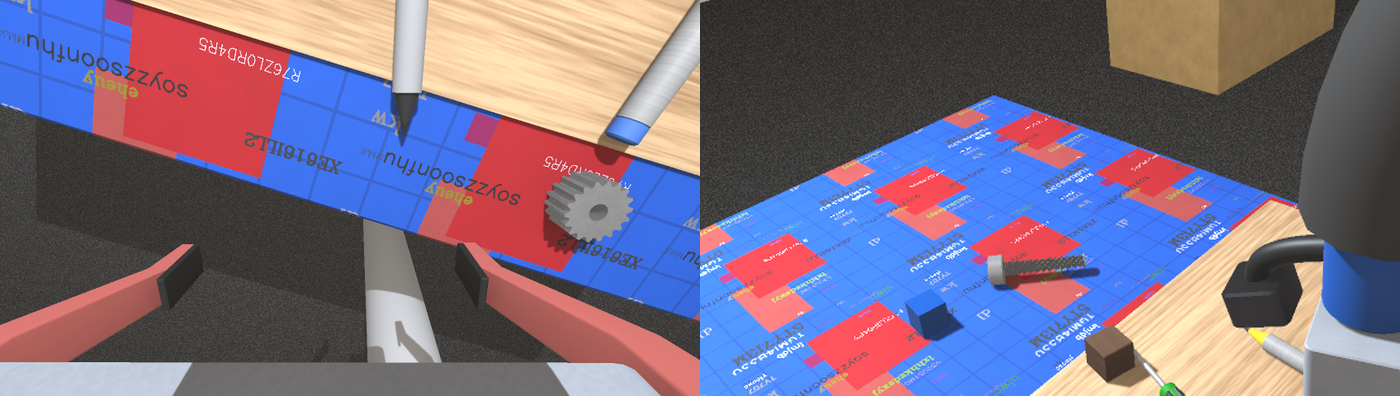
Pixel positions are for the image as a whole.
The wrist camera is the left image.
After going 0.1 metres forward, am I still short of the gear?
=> No
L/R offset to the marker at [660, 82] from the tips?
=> 0.158 metres right
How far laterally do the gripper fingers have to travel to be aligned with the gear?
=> 0.131 metres right
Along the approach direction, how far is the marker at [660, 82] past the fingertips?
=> Roughly 0.069 metres
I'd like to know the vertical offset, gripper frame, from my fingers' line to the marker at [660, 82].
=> 0.059 metres up
